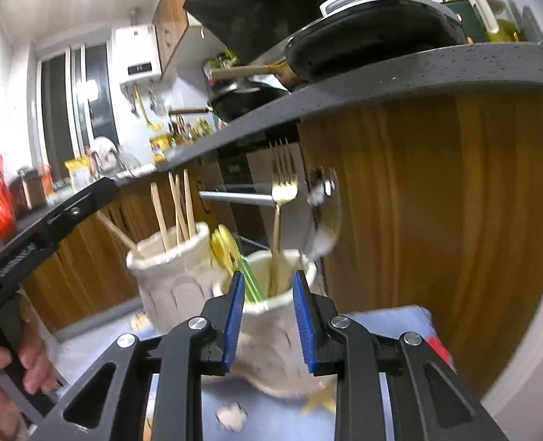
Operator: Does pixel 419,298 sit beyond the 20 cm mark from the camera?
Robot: Yes
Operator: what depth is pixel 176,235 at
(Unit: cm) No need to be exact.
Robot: 23 cm
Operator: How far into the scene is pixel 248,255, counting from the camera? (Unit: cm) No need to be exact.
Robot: 80 cm
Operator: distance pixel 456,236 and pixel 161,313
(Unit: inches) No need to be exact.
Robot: 14 in
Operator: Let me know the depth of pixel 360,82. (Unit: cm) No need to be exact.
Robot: 25 cm
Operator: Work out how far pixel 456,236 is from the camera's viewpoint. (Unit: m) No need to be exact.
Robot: 0.24 m
